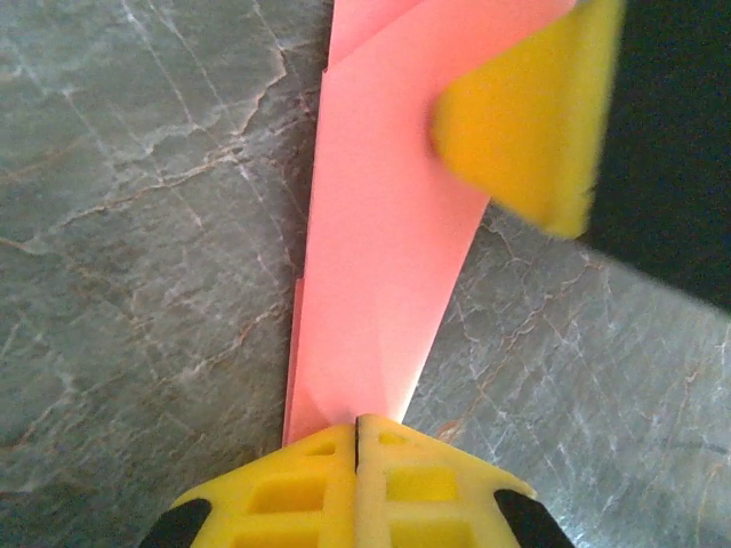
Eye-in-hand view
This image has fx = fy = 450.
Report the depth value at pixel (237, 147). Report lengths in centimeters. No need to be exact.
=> 8 centimeters
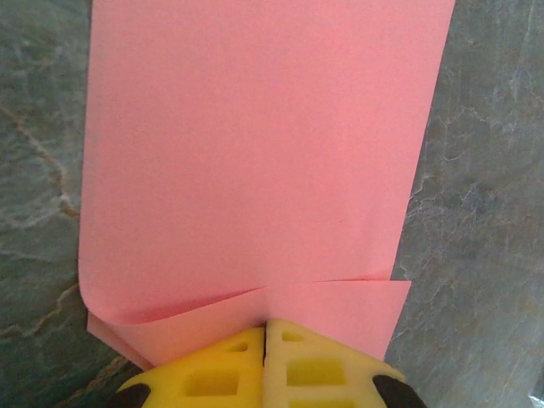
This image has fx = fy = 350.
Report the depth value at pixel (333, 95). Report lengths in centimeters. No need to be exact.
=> 9 centimeters
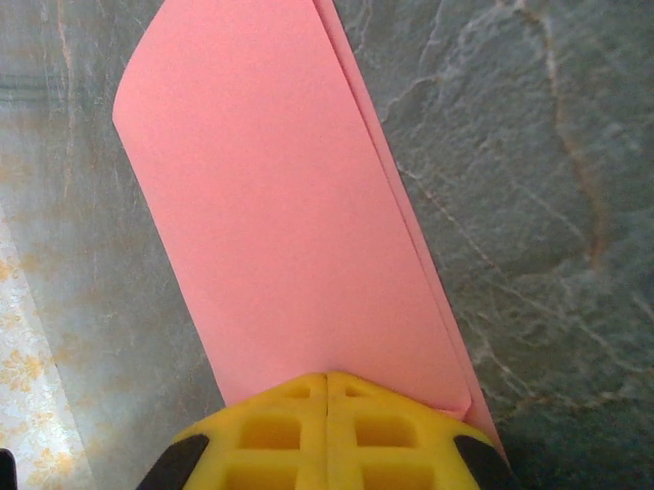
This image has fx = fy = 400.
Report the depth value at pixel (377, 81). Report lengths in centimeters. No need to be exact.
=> 6 centimeters
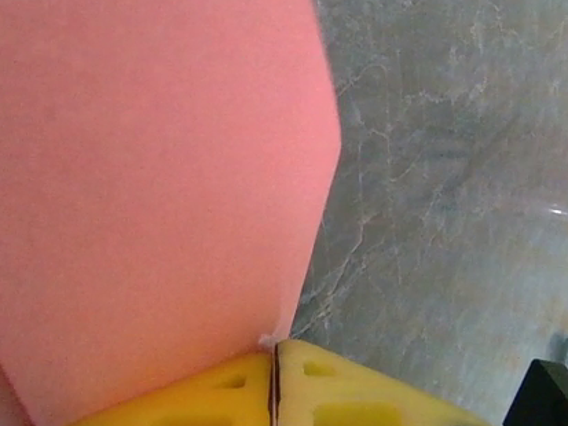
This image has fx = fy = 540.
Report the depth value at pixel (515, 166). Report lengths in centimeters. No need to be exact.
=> 25 centimeters
